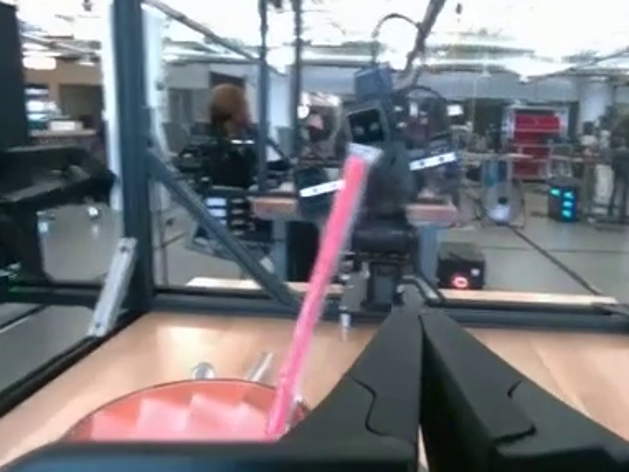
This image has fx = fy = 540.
Is the camera more than 0.8 meters away from the surface at (420, 169)? Answer yes or no. no
What's the distance to the surface at (611, 151) from the camera position, in meters? about 4.61 meters
Check if the surface at (499, 202) is closer to camera than the surface at (253, 142). Answer yes or no. no
Estimate depth: the surface at (297, 250). Use meters. about 2.14 meters
Distance between the surface at (499, 202) and the surface at (611, 151) please
Use meters. about 1.10 meters
How far away from the viewer does the surface at (246, 154) sit, in meters? about 2.56 meters
Guess how far the surface at (218, 287) is from the lens. Use meters. about 0.86 meters
